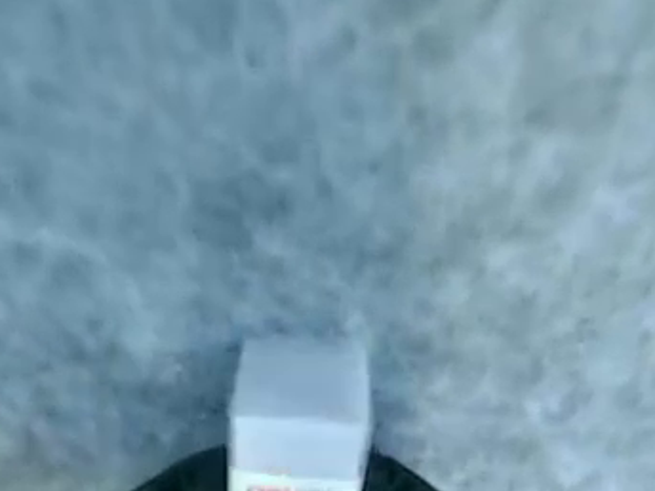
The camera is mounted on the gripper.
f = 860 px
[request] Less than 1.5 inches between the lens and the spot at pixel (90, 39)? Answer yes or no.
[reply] no
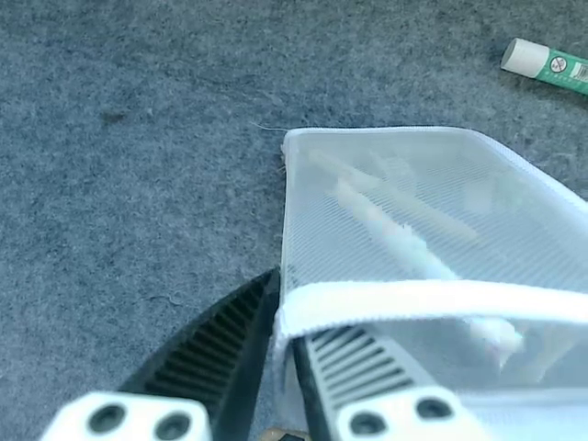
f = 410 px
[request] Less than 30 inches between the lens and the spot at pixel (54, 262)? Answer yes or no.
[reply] yes
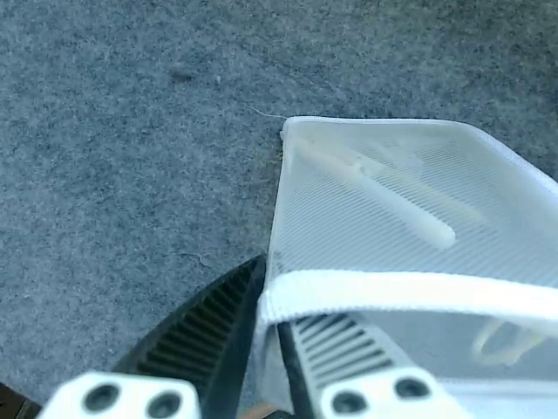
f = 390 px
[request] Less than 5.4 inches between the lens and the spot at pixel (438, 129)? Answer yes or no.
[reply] no
